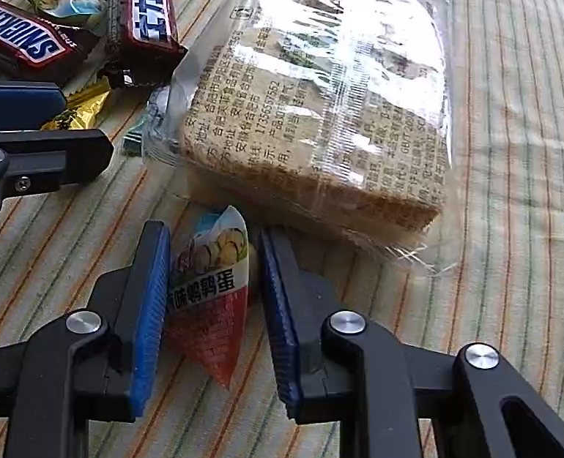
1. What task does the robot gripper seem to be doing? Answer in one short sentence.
The gripper is grasping a small snack packet lying on a striped cloth.
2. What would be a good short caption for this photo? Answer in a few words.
Robot gripper among packaged snacks
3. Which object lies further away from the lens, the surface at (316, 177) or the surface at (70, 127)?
The surface at (70, 127).
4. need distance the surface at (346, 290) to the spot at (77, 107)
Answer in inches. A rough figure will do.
Around 5 inches.
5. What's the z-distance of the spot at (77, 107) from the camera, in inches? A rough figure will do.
Around 6 inches.
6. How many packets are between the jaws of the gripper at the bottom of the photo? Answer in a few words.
One packet
